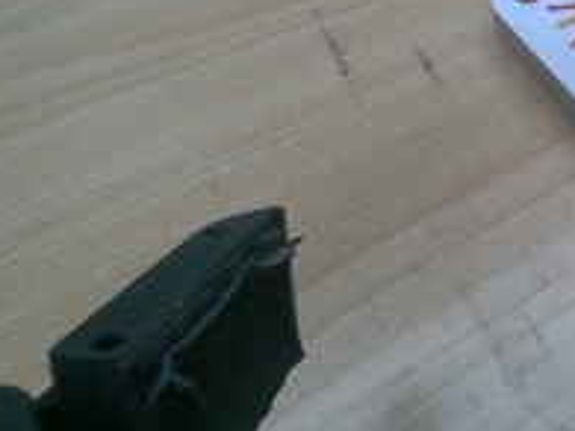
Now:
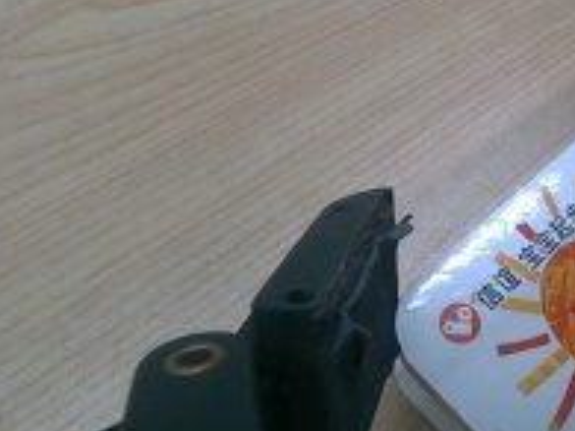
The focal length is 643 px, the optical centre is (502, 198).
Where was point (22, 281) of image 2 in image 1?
[463, 16]
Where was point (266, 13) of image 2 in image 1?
out of view
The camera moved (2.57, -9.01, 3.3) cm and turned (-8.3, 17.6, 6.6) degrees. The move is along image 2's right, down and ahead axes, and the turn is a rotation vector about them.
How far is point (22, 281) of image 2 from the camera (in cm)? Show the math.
Match in image 1: (463, 16)
Lens distortion: too large to triangulate
Depth ≈ 13.0 cm
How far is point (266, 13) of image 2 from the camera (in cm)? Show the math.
Match in image 1: out of view, so can't triangulate
Depth ≈ 16.3 cm
